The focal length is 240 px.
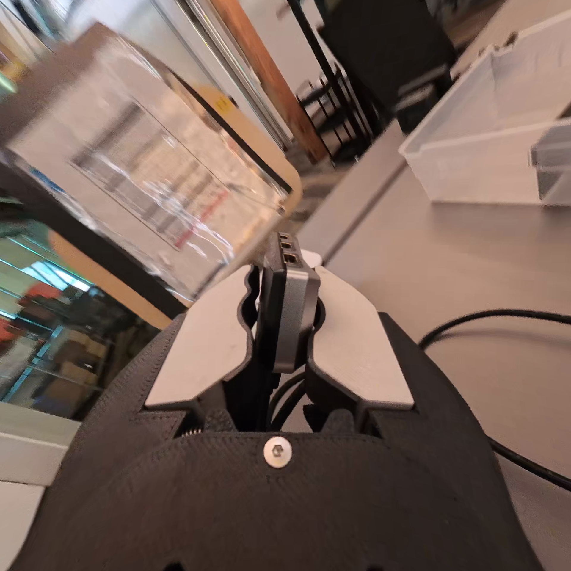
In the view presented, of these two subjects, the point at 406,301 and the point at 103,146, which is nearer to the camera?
the point at 406,301

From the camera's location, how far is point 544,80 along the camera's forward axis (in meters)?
0.333

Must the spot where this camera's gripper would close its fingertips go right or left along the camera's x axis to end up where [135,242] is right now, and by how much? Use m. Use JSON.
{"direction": "left", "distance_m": 0.221}

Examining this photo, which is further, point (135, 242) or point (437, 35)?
point (437, 35)

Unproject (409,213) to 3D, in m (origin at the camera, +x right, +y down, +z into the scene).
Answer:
(0.208, -0.121, 0.401)

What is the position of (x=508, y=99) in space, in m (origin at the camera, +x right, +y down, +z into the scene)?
(0.346, -0.288, 0.371)

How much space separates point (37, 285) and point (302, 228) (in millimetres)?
5459

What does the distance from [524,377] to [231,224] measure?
0.379 meters

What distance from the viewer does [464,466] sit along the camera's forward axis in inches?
2.01

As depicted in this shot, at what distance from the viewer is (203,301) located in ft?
0.326

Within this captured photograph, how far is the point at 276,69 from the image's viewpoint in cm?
245.7

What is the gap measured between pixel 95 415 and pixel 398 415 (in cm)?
7.6

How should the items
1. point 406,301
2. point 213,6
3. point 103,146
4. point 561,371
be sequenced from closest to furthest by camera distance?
point 561,371 < point 406,301 < point 103,146 < point 213,6

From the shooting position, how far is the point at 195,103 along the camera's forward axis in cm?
35.6

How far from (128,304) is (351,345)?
1.245 ft

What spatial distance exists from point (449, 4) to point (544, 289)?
5317 millimetres

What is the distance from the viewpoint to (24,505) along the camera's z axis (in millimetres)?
2139

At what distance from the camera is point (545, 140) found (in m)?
0.221

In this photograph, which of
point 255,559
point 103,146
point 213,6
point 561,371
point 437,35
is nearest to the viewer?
point 255,559

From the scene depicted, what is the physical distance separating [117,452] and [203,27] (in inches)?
206.58

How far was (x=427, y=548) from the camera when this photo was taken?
0.038 meters

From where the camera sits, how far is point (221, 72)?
335.6 cm

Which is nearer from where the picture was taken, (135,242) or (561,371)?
(561,371)

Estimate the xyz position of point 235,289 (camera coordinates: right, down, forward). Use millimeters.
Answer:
(-22, 2, 107)

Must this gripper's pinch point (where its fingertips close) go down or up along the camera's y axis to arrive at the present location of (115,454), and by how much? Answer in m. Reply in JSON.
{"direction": "down", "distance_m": 0.047}

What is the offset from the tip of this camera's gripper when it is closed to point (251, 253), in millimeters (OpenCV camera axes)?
(-53, -41, 236)

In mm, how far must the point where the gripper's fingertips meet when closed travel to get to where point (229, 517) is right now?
114
